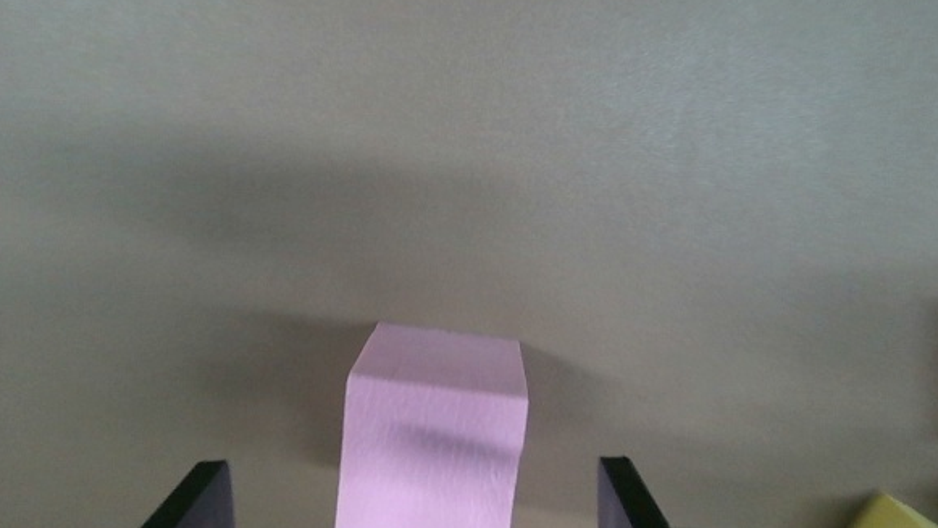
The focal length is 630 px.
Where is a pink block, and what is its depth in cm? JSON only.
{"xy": [438, 402], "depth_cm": 19.4}
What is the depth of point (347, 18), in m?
0.241
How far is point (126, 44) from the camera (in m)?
0.247
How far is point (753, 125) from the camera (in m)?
0.239
